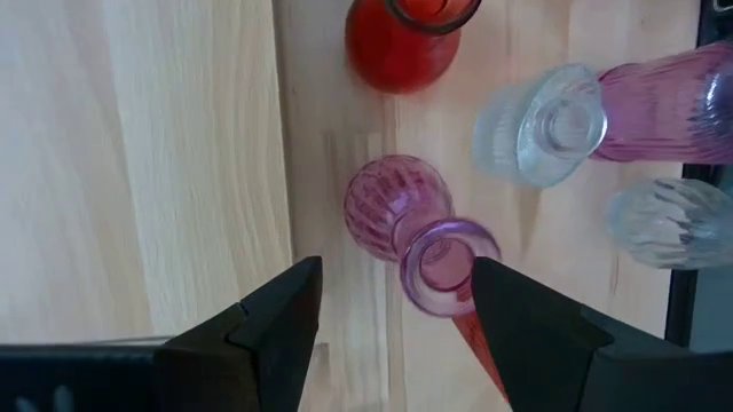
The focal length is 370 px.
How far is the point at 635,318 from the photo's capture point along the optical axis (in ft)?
0.97

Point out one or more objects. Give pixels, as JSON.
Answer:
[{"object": "clear vase", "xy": [544, 120]}, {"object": "red vase", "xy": [403, 41]}, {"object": "small pink vase", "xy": [415, 229]}]

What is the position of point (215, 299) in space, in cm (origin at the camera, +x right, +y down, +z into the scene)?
(-9.1, 5.4, 22.0)

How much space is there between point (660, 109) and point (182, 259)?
273 millimetres

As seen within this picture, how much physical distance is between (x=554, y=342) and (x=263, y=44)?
0.640 ft

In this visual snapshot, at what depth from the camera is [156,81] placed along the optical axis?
0.647ft

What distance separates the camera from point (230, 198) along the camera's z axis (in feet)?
0.69

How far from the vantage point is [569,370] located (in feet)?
0.21

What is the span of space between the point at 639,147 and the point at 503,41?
0.11 meters

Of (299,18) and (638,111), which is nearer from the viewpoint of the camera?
(638,111)

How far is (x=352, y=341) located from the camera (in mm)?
282

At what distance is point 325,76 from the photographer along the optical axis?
24.6 cm

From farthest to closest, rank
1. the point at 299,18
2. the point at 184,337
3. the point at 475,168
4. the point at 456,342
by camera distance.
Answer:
the point at 456,342 → the point at 475,168 → the point at 299,18 → the point at 184,337

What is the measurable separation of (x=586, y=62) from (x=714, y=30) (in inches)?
3.48

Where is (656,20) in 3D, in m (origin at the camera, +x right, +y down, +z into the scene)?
(0.201, -0.132, 0.256)

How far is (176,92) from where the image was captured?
7.84 inches

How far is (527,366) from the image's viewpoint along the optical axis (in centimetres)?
7.8

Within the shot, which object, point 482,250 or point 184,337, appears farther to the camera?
point 482,250
